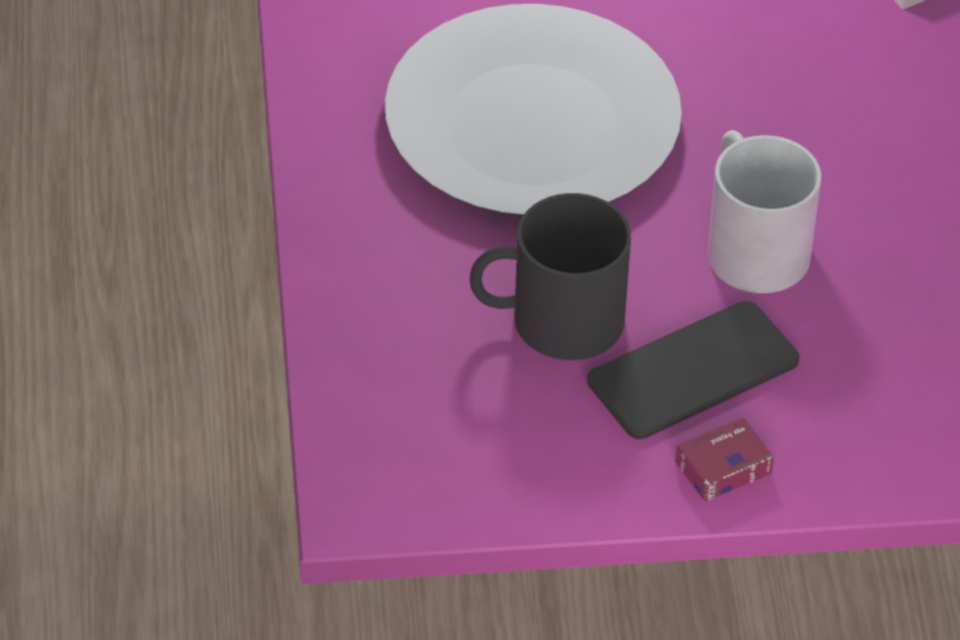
Depth reading at the plate at (x=532, y=107) (m)? -> 3.02
Which is the more faraway one, the box at (x=724, y=459) or point (x=66, y=37)? -> point (x=66, y=37)
Depth estimate for the mug at (x=565, y=276), please. Report lengths in m. -> 2.77
Need depth of the phone at (x=692, y=369) from the camera. Report lengths in m. -> 2.83
closer one? point (x=154, y=330) / point (x=471, y=279) -> point (x=471, y=279)
Estimate the camera's range to point (x=690, y=203). Report lengths in m. -> 2.95
How far away from the viewer does point (x=726, y=242) sit (m)? -> 2.87
